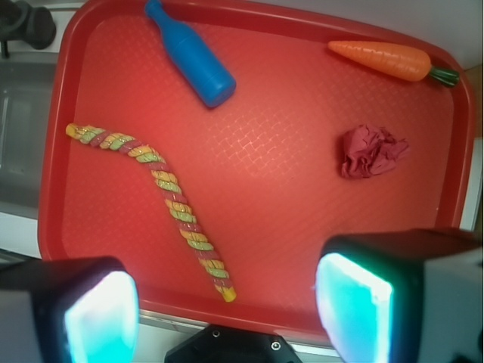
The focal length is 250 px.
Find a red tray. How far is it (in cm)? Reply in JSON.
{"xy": [255, 160], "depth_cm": 23.0}
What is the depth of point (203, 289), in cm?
24.0
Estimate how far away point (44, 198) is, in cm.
22.6
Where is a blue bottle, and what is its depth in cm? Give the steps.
Pixel: (195, 60)
Edges: (173, 61), (201, 39)
Apparent size = sqrt((201 - 173)^2 + (61 - 39)^2) = 36 px
Real size: about 3.0 cm
Distance from the camera = focal length * real size / apparent size = 250 * 3.0 / 36 = 20.8 cm
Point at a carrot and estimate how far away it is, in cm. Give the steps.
Pixel: (404, 62)
Edges: (389, 74), (399, 44)
Apparent size = sqrt((399 - 389)^2 + (74 - 44)^2) = 32 px
Real size: about 2.6 cm
Distance from the camera = focal length * real size / apparent size = 250 * 2.6 / 32 = 20.3 cm
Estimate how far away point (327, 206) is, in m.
0.232
